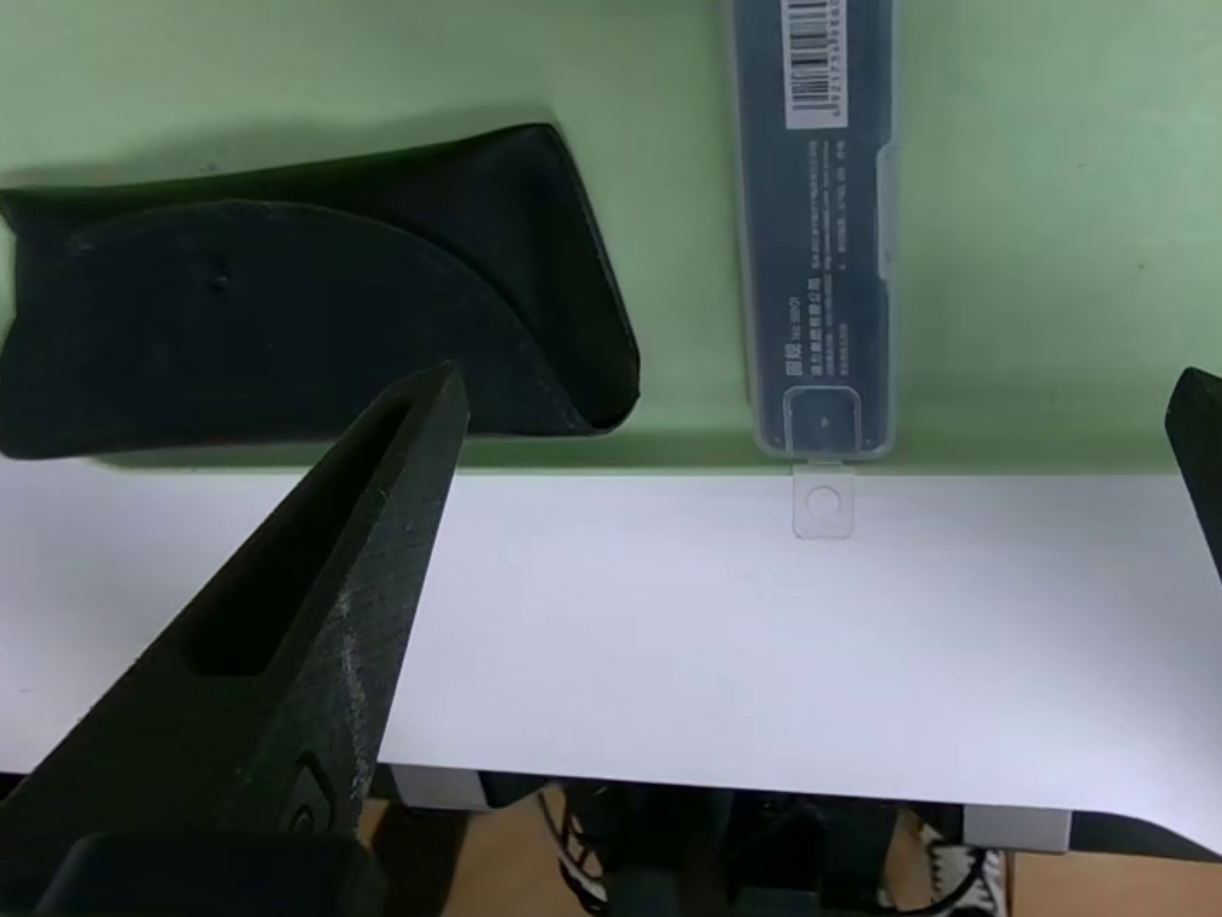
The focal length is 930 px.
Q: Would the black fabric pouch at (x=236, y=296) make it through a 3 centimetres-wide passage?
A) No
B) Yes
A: A) No
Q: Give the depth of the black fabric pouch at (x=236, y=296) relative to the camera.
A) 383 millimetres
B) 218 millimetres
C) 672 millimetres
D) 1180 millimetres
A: B) 218 millimetres
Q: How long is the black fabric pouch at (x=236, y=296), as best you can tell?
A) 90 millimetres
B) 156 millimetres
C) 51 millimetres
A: B) 156 millimetres
